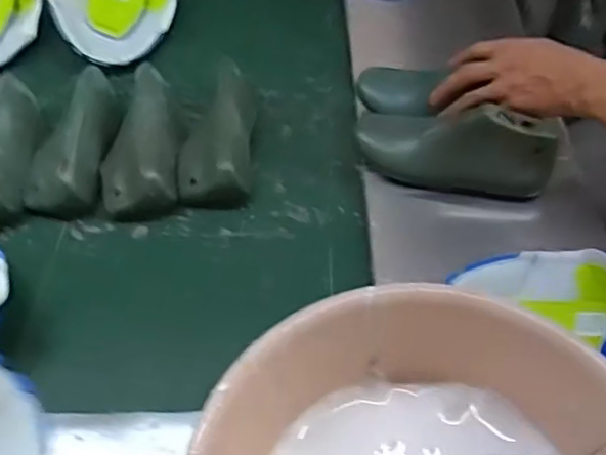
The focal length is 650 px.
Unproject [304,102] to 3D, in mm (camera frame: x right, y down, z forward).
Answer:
(2, -163, 860)

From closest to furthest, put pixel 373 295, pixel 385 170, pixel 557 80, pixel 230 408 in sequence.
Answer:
pixel 230 408 < pixel 373 295 < pixel 557 80 < pixel 385 170

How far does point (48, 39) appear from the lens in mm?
991

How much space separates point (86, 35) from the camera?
36.98 inches

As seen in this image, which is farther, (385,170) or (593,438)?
(385,170)

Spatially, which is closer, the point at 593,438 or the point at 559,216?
the point at 593,438

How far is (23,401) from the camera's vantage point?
37.1 cm

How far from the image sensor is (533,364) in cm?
48.8

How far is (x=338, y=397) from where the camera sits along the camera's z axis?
20.44 inches

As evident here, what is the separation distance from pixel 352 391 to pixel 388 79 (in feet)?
1.385

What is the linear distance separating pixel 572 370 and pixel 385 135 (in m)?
0.354

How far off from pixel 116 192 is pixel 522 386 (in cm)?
49.8

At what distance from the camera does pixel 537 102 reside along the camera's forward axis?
0.681 metres

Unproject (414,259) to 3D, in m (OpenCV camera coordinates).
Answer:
(0.119, 0.035, 0.687)

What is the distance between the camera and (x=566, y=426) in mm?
477

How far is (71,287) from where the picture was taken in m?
0.689

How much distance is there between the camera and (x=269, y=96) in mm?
863

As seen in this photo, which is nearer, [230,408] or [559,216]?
[230,408]

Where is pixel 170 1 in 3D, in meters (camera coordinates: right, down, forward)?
(-0.203, -0.345, 1.009)

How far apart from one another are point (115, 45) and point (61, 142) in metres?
0.239

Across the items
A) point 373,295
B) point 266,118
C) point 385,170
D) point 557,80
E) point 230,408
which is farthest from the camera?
point 266,118

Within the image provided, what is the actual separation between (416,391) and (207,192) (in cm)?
34.7

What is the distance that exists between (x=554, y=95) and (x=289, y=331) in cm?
39.8
